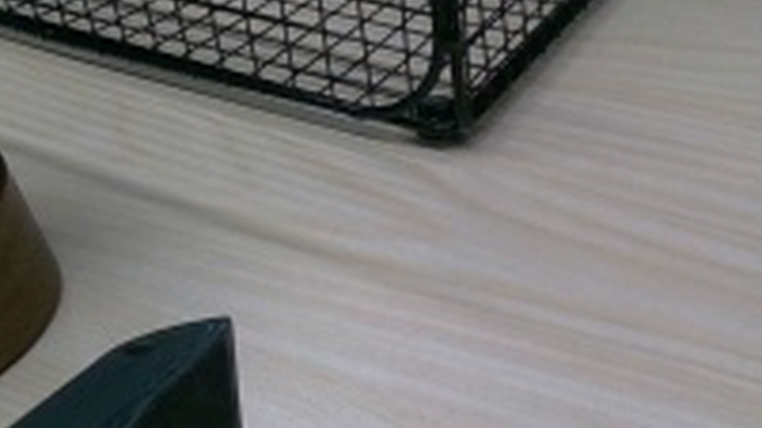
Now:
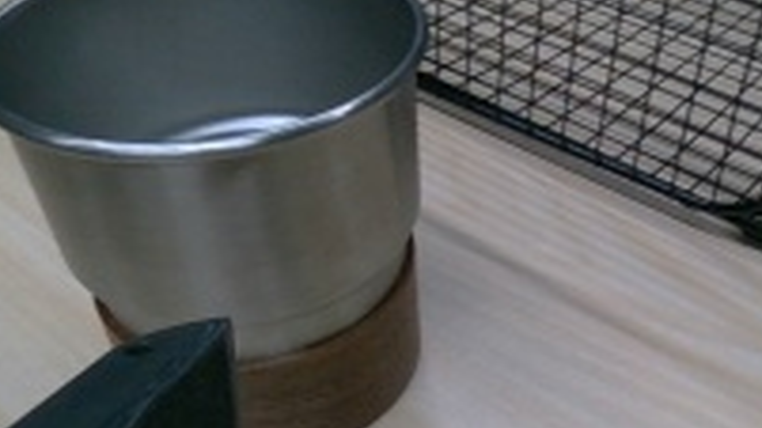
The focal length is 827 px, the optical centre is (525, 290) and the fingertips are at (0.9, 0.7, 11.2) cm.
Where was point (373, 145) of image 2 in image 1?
out of view
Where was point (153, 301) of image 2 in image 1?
out of view
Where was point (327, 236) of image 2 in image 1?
out of view
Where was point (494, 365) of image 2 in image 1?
[144, 300]
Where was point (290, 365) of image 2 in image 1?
out of view
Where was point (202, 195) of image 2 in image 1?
out of view
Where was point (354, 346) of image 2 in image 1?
out of view
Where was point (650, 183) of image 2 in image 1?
[316, 101]
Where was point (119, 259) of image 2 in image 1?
out of view
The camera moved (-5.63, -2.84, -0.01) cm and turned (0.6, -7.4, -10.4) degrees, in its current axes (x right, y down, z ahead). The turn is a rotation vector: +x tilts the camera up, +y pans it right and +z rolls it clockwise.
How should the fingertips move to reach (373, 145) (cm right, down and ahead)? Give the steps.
Same point in image 1: out of view, so can't triangulate
Depth by eye ≈ 14.1 cm
Right of the camera = (x − centre x) × depth / focal length = (373 − 525) × 14.1 / 827 = -2.6 cm
Down from the camera = (y − centre y) × depth / focal length = (145 − 290) × 14.1 / 827 = -2.5 cm
Offset = (right, down, depth) − fingertips = (-2.6, -2.5, 14.1) − (0.9, 0.7, 11.2) = (-3.5, -3.2, 2.9) cm
Between the fingers? no
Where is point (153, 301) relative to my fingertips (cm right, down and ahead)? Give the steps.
Same point in image 1: out of view, so can't triangulate
Depth by eye ≈ 14.6 cm
Right of the camera = (x − centre x) × depth / focal length = (153 − 525) × 14.6 / 827 = -6.6 cm
Down from the camera = (y − centre y) × depth / focal length = (301 − 290) × 14.6 / 827 = 0.2 cm
Offset = (right, down, depth) − fingertips = (-6.6, 0.2, 14.6) − (0.9, 0.7, 11.2) = (-7.5, -0.5, 3.4) cm
Between the fingers? no
